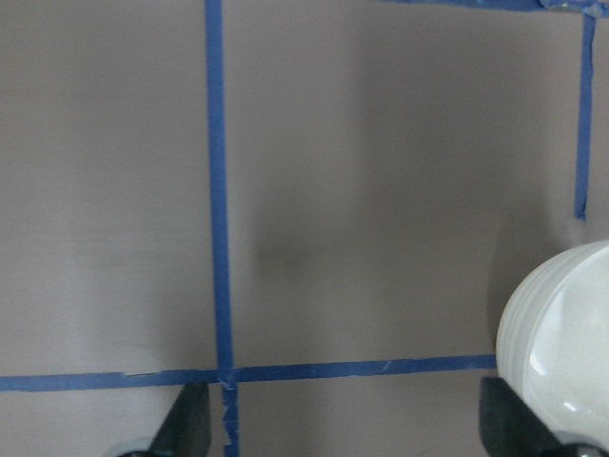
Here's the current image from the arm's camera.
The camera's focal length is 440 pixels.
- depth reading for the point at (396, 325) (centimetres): 29.2
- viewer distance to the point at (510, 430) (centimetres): 12.1
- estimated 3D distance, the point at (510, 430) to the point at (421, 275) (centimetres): 17.3
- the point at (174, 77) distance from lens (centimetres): 26.1
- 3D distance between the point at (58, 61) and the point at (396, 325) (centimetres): 26.0
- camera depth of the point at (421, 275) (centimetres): 29.2
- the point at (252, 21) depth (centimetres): 26.4
